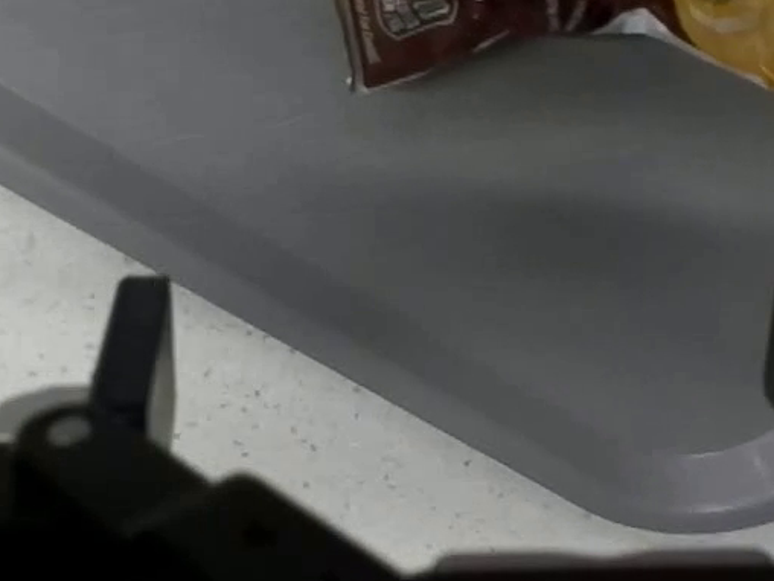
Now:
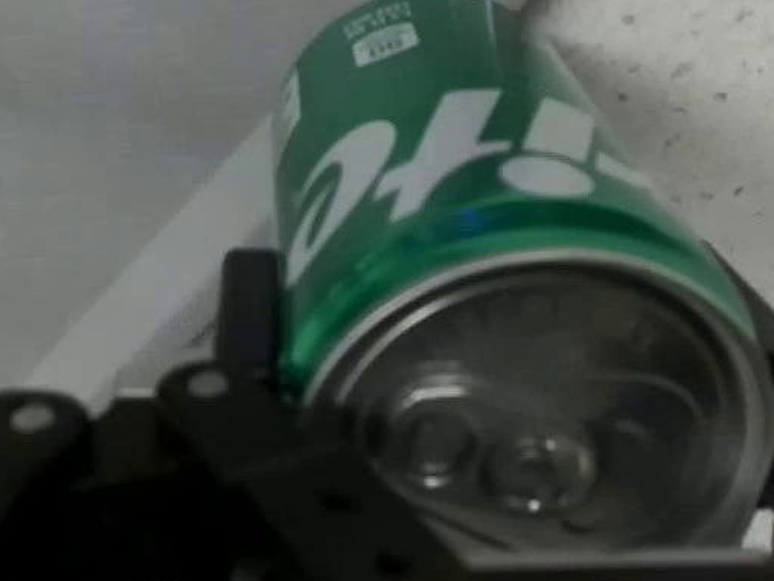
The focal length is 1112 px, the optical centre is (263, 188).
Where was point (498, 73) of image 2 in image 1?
out of view
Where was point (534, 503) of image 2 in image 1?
out of view
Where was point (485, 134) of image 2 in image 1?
out of view
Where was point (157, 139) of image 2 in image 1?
out of view
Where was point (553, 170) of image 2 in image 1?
out of view
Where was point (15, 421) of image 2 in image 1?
on the gripper
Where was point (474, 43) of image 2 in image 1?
out of view
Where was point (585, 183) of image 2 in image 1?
out of view
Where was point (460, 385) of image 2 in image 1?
out of view
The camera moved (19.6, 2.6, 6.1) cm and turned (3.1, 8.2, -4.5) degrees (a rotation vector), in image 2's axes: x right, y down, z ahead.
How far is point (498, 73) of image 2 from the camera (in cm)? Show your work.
Same point in image 1: out of view, so can't triangulate
Depth by eye ~ 16.4 cm
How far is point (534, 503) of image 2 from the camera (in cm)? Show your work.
Same point in image 1: out of view, so can't triangulate
Depth by eye ~ 13.4 cm
